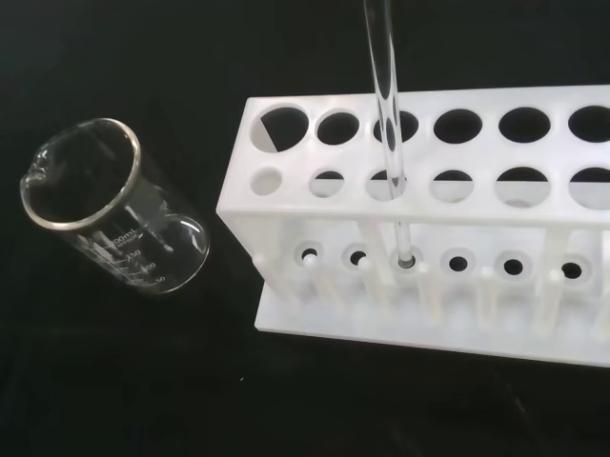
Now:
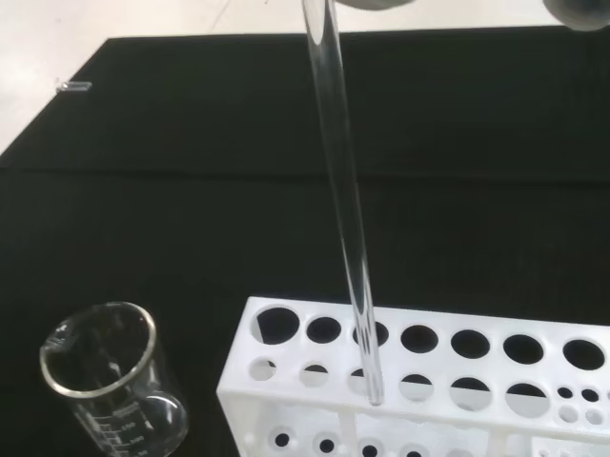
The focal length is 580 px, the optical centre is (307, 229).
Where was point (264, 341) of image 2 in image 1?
[273, 148]
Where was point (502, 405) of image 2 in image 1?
[564, 196]
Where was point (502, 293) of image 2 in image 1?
[573, 61]
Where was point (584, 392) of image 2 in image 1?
out of view
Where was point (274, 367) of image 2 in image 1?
[279, 178]
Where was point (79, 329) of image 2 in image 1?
[63, 155]
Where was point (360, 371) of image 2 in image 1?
[383, 174]
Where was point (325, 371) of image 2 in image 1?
[340, 178]
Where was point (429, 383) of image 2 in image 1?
[469, 179]
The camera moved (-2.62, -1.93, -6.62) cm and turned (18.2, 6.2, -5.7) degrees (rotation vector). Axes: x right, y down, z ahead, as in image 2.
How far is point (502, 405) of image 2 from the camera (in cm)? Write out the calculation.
Same point in image 1: (564, 196)
Lens distortion: small
With the camera's turn undone = (564, 196) rotated by (-18.2, -6.2, 5.7) degrees = (493, 404)
Parallax in x = 493 - 502 = -9 px, too small to triangulate
Depth: about 30.4 cm
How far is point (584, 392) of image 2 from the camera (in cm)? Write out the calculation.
Same point in image 1: out of view, so can't triangulate
Depth: about 31.0 cm
